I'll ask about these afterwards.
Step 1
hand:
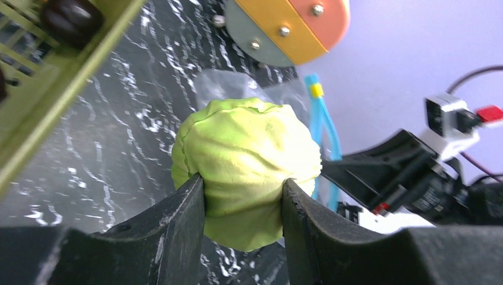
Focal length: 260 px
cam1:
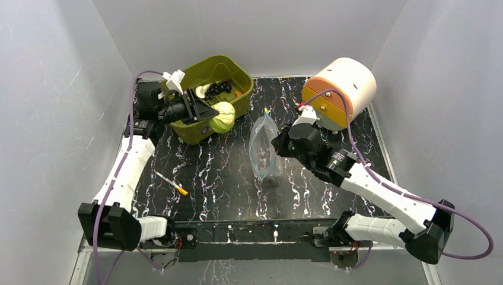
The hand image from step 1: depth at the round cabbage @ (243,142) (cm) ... 13.1
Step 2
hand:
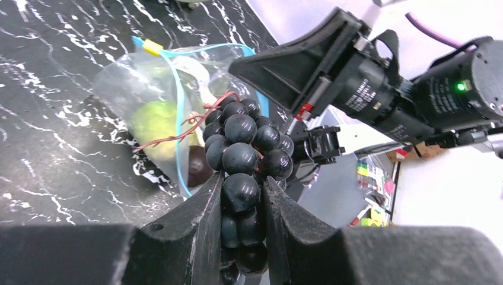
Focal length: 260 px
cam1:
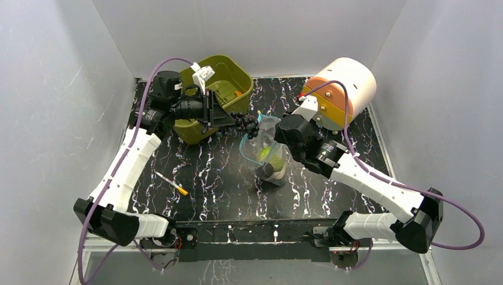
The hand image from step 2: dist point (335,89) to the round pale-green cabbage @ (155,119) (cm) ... 24.1
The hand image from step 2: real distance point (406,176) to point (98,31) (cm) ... 325.0
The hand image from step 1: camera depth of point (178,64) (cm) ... 47.6
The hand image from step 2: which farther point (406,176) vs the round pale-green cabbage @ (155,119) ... point (406,176)
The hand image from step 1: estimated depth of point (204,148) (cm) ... 13.3
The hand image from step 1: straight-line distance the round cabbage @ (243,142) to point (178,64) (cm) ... 39.6
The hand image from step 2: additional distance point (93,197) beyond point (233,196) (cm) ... 25.5
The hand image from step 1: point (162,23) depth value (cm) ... 46.6
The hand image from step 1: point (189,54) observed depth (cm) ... 49.9
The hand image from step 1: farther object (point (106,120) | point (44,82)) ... point (106,120)
